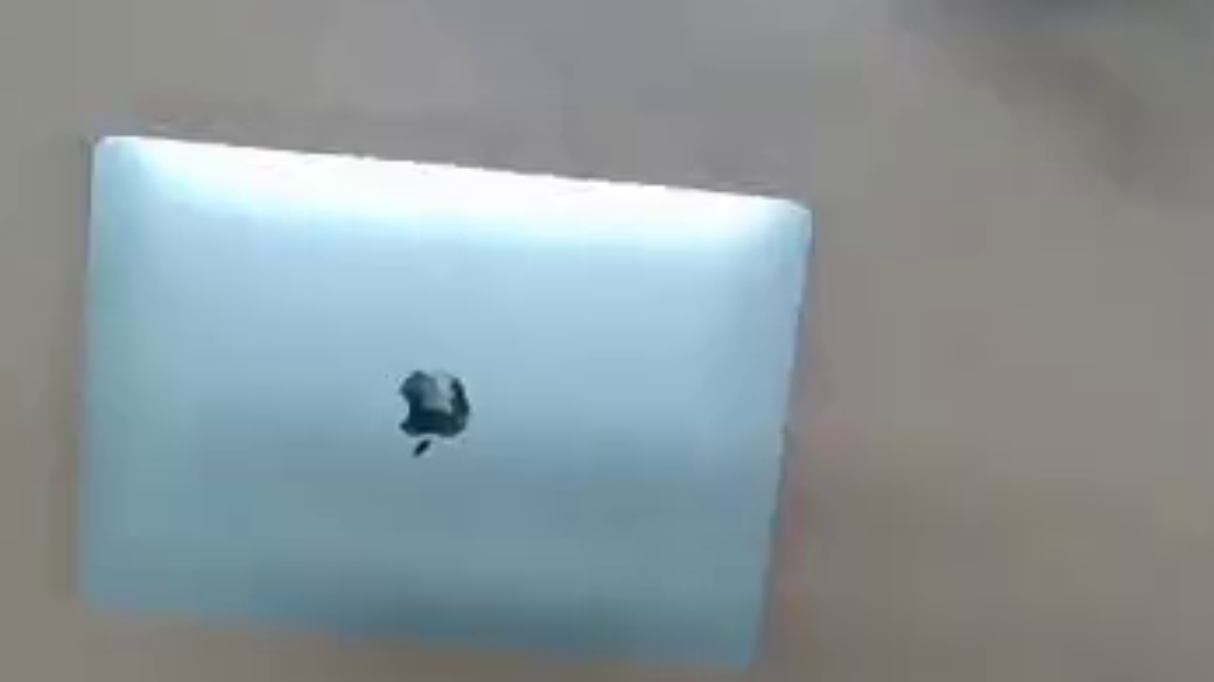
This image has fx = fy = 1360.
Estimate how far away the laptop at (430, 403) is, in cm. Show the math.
Actual size ≈ 30.3 cm
Edges: (86, 369), (783, 438)
Size in pixels = √((783 − 86)² + (438 − 369)²) = 700 px
Depth = focal length × actual size ÷ size in pixels = 1360 × 30.3 ÷ 700 = 58.9 cm
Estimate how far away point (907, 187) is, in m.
0.576
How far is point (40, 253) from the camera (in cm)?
58.4
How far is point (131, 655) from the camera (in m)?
0.614
